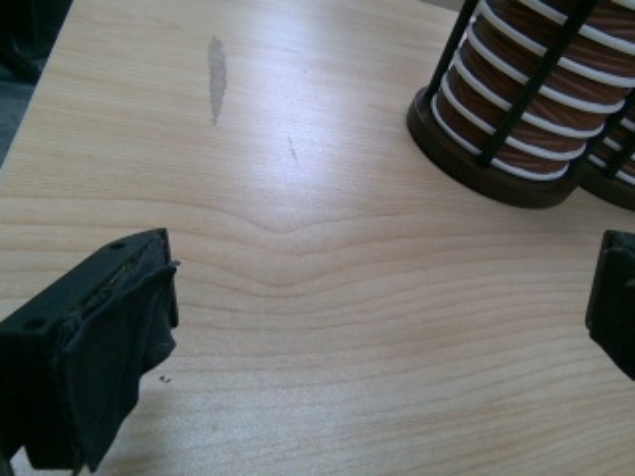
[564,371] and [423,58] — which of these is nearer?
[564,371]

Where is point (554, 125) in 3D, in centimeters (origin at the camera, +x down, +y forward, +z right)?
(-5.3, 19.9, 11.3)

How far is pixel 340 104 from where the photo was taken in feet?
0.83

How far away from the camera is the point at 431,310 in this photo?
0.16m

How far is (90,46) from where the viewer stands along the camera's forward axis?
22.1cm

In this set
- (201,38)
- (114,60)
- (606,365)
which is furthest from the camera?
(201,38)

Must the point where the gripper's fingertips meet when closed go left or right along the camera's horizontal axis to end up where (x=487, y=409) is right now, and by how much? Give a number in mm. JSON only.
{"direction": "right", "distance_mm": 40}

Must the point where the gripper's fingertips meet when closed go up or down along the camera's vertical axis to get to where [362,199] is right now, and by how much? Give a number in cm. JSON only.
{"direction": "up", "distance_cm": 2.0}

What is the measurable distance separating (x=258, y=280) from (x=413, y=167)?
4.59 inches

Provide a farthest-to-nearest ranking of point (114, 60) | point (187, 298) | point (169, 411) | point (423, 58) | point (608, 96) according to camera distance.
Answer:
point (423, 58), point (114, 60), point (608, 96), point (187, 298), point (169, 411)

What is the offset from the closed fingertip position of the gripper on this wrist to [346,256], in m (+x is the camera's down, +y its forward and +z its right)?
(0.005, 0.056, -0.004)

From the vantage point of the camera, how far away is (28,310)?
0.06 meters

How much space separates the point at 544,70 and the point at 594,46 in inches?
0.79

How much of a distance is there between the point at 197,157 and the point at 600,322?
0.16 meters

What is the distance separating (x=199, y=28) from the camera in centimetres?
26.8

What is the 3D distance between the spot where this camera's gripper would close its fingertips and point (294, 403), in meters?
0.05

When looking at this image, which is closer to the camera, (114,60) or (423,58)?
(114,60)

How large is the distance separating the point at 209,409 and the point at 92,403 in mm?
54

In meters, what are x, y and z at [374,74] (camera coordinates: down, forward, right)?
(-0.113, 0.294, 0.039)

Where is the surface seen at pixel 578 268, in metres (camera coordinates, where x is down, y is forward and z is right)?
(0.015, 0.203, 0.128)

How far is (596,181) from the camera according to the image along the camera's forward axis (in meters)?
0.26

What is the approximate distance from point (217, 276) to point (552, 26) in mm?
172

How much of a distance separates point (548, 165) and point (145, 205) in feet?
0.64

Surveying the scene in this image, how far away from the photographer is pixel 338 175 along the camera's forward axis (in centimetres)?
20.2

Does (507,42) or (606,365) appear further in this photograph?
(507,42)

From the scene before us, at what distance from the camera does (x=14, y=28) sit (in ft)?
3.87

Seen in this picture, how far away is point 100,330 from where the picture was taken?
2.58 inches
